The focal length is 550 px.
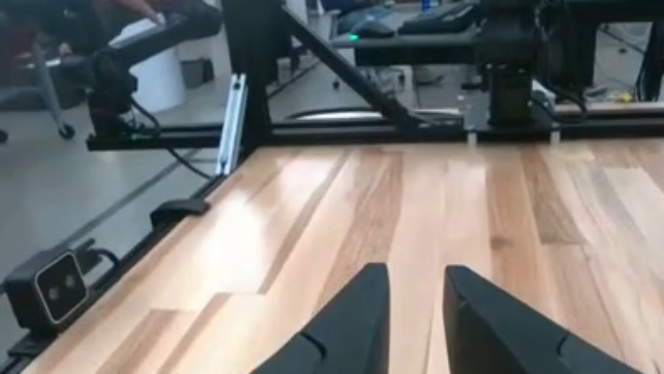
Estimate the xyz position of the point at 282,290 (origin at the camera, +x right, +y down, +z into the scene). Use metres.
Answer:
(-0.035, 0.074, 0.393)

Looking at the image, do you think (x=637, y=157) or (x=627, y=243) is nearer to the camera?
(x=627, y=243)

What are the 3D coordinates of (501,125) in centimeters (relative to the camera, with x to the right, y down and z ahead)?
(21.2, -7.7, 67.2)

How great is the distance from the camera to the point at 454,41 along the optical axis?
71.3cm

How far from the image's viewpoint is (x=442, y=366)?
31.7 centimetres

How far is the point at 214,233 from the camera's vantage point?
1.560ft

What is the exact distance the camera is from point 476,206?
1.648 feet

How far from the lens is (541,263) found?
41.1cm

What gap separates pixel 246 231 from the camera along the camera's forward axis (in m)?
0.475

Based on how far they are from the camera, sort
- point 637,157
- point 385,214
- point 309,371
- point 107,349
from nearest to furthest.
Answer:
1. point 309,371
2. point 107,349
3. point 385,214
4. point 637,157

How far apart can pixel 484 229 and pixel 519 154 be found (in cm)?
19.2

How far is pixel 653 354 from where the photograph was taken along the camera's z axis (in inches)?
12.49

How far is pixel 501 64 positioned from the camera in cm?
65.1

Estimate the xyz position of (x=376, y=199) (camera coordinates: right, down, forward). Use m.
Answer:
(0.043, 0.012, 0.520)

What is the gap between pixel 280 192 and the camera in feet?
1.784

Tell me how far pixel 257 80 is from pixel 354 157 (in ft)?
0.731

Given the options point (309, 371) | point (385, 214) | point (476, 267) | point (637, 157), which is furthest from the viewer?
point (637, 157)

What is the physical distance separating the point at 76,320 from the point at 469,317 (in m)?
0.361

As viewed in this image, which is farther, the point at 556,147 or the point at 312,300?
the point at 556,147

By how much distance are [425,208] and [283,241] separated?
0.136 m

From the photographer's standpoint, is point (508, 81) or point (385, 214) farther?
point (508, 81)

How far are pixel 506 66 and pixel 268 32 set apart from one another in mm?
317

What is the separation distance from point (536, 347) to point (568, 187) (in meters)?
0.509
